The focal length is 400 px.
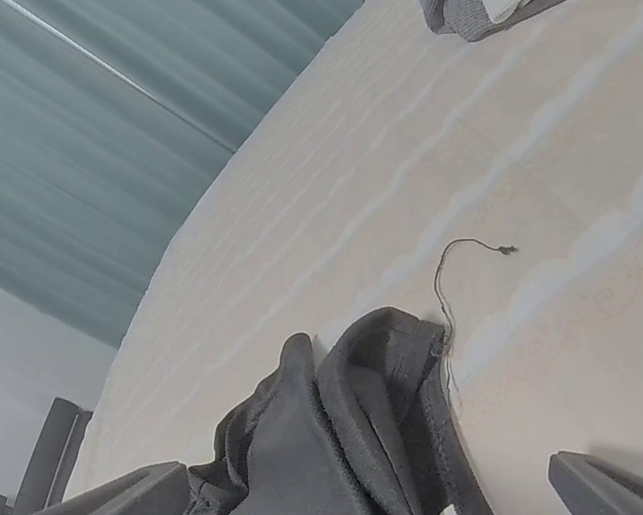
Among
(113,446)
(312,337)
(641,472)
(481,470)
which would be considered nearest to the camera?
(641,472)

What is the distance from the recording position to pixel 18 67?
1407 mm

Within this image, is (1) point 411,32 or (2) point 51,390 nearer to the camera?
(1) point 411,32

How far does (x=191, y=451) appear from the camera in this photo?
0.32 metres

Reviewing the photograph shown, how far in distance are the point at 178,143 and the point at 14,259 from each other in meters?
1.32

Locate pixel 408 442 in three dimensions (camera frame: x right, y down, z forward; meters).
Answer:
(0.033, 0.071, 0.140)

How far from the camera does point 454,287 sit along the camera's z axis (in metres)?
0.17

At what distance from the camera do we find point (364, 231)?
10.53 inches

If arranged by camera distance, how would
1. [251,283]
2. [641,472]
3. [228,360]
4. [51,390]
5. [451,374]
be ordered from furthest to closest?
[51,390], [251,283], [228,360], [451,374], [641,472]

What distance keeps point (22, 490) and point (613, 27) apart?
2562mm

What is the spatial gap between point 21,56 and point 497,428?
2061mm

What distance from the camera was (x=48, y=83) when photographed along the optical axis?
147.6cm

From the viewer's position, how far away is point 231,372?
331 mm

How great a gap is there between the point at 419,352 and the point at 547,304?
55 mm

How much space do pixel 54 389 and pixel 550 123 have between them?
8.847ft

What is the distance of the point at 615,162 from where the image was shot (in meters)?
0.13

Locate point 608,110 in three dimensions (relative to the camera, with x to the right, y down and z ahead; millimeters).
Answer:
(124, -65, 142)

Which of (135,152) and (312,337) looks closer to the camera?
(312,337)

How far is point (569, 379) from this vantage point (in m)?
0.11

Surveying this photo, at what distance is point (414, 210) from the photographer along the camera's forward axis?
23.0cm

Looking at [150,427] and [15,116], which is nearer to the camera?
[150,427]

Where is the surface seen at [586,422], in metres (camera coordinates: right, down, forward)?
(0.077, 0.048, 0.096)

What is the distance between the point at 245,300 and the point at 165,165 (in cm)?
157.1
